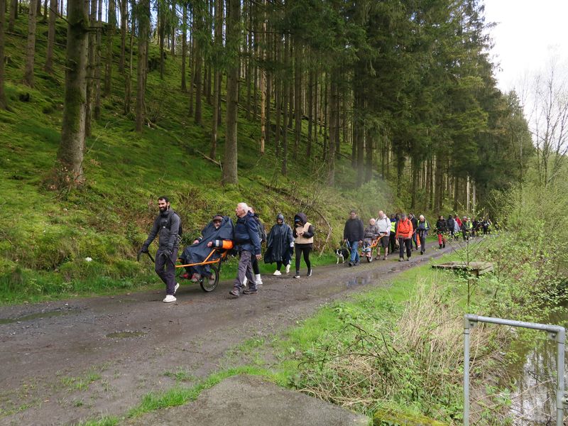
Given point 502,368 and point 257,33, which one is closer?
point 502,368

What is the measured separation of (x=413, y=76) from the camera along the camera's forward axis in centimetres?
2089

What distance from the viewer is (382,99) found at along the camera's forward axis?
22.7 metres

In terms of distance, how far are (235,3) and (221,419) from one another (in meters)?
15.6

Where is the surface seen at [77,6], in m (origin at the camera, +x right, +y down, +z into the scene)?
(-6.26, -6.24, 11.23)

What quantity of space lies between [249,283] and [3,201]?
656 centimetres

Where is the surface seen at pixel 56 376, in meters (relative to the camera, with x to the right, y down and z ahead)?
(-2.50, 1.80, 4.08)

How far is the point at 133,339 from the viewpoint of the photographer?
5.43 metres

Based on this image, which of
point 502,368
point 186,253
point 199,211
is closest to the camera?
point 502,368

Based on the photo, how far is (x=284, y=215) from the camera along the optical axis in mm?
16484

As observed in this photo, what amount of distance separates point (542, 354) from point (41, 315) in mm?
9938

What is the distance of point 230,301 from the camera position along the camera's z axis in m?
8.01

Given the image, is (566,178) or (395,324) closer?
(395,324)

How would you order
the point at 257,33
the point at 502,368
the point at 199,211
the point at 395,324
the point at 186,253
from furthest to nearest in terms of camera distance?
the point at 257,33, the point at 199,211, the point at 186,253, the point at 502,368, the point at 395,324

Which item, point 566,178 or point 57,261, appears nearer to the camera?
point 57,261

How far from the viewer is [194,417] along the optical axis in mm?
3209

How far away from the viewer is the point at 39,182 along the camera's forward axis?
1084 cm

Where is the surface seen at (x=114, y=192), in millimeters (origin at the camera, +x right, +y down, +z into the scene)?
(-5494, -679, 12055)

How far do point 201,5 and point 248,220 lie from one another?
698 cm

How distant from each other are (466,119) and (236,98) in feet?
68.9

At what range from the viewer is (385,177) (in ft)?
108

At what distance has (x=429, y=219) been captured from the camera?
35.3 m

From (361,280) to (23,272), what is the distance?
866cm
